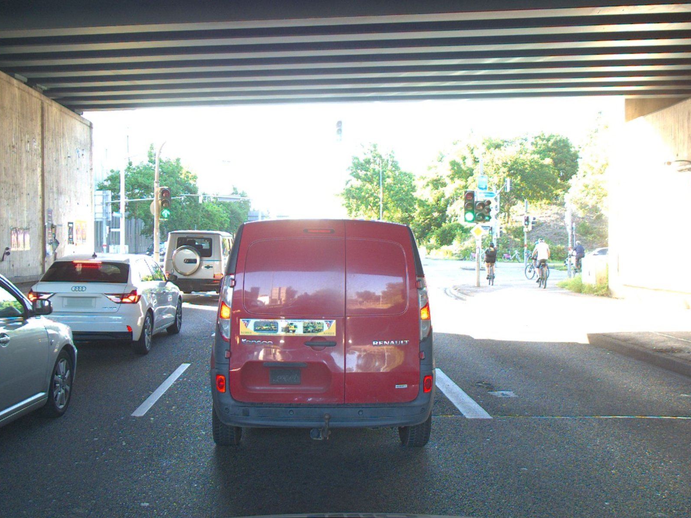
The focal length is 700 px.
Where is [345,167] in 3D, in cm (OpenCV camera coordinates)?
(-2, -950, 7608)

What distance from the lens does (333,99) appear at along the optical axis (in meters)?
18.9

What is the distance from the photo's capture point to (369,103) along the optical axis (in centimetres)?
1892

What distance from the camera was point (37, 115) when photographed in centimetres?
1576

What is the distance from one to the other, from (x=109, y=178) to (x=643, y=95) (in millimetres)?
64526

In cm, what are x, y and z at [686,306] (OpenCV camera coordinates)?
(773, 103, 1609)

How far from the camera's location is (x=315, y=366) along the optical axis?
509 centimetres

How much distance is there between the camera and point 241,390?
5087 mm

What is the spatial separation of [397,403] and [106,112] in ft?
55.3

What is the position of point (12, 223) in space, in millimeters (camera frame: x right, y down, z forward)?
(-6971, -710, 14391)

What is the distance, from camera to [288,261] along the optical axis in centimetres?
511

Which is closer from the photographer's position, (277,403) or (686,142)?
(277,403)

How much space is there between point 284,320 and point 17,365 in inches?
82.5

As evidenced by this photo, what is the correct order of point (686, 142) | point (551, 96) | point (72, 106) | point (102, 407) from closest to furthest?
point (102, 407)
point (686, 142)
point (551, 96)
point (72, 106)

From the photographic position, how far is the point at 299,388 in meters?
5.05

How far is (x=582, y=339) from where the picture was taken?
41.7ft

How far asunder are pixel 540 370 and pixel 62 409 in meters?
5.95

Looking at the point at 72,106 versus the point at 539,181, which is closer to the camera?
the point at 72,106

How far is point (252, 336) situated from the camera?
5096mm

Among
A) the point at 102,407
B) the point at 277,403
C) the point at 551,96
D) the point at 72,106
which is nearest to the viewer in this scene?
the point at 277,403

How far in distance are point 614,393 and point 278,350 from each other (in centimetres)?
452

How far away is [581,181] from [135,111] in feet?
137

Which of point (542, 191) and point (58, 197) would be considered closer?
point (58, 197)
